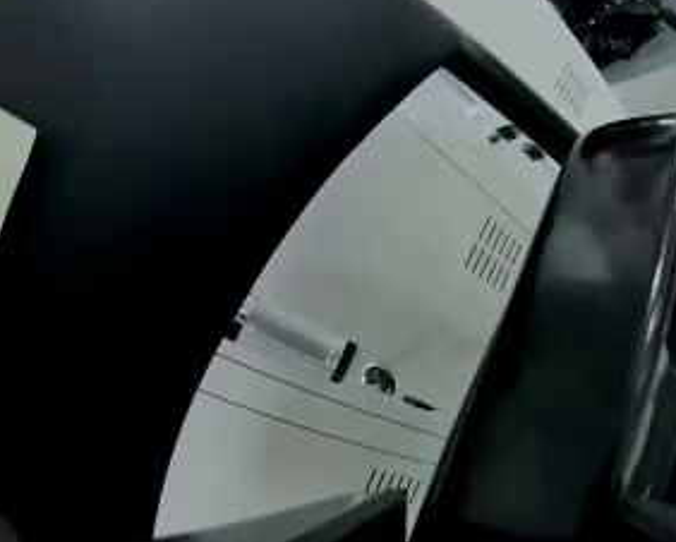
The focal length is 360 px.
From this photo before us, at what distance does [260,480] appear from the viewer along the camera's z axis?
0.300 metres

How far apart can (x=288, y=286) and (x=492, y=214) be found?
224 millimetres

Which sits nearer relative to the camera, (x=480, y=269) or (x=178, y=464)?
(x=178, y=464)

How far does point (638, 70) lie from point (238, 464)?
4.008 feet

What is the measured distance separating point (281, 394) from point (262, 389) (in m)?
0.016

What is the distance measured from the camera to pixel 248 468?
0.298 metres

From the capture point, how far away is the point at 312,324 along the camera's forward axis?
1.042ft

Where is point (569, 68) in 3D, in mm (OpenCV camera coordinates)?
(293, -305, 414)

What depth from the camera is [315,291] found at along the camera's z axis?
319mm

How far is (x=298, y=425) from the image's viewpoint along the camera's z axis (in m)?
0.311

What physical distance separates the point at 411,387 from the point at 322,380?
8.9 centimetres

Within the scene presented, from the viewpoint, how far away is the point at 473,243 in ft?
1.196

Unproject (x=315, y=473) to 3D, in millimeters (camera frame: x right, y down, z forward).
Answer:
(-31, 179, 313)

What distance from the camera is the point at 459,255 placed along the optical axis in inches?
14.12

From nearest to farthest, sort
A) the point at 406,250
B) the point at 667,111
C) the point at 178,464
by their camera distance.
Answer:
the point at 178,464, the point at 406,250, the point at 667,111

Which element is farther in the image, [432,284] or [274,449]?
[432,284]

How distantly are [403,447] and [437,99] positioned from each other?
1.171 ft

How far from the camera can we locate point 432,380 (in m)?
0.350

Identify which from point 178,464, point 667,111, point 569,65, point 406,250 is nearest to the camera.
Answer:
point 178,464

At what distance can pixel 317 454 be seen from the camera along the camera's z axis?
1.032ft

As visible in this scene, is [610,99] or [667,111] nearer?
[610,99]

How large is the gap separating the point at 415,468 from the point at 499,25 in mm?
528

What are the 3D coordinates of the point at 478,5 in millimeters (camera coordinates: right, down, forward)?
(134, -324, 373)
